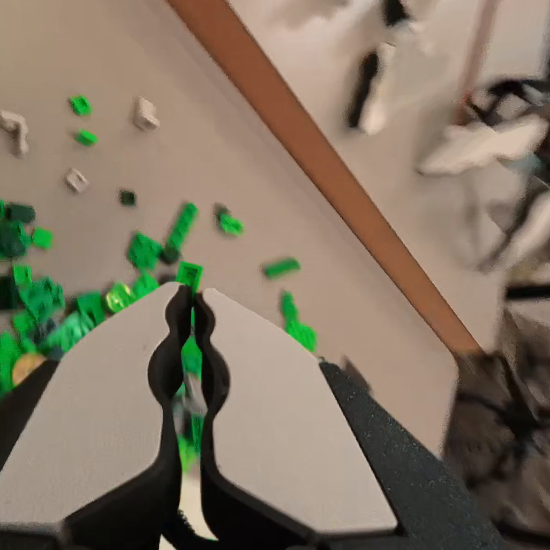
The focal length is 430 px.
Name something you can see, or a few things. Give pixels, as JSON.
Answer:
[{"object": "small bright green plate", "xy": [189, 272]}]

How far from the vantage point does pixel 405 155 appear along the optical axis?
0.40 m

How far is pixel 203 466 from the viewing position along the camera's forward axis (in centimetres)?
6.9

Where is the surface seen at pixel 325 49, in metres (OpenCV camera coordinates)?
(0.027, -0.151, 0.327)

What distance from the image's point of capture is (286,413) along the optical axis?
8.2 cm

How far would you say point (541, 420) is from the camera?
216.5cm

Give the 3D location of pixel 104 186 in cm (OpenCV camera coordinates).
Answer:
(-9.1, -4.5, 21.7)

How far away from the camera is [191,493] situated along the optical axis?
23.1cm

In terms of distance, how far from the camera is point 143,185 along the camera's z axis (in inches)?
9.25

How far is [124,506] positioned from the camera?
0.06 m

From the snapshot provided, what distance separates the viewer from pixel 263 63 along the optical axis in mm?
282
